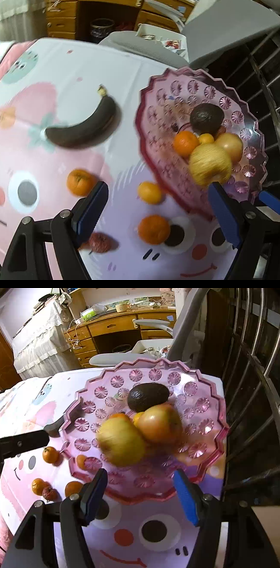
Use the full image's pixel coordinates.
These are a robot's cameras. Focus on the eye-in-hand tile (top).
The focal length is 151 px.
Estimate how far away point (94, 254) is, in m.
0.163
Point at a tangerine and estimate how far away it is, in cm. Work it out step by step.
Location: (185, 143)
Opposite edges: (176, 152), (192, 133)
Span in pixels = sqrt((192 - 176)^2 + (152 - 133)^2) = 25 px
Physical span ≈ 4.1 cm
Depth = focal length * physical span / span in pixels = 151 * 4.1 / 25 = 24.8 cm
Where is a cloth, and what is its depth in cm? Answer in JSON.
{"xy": [35, 164], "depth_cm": 17.9}
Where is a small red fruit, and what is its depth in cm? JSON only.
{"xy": [100, 242], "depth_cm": 15.5}
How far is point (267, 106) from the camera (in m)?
0.415
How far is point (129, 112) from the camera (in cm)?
26.6
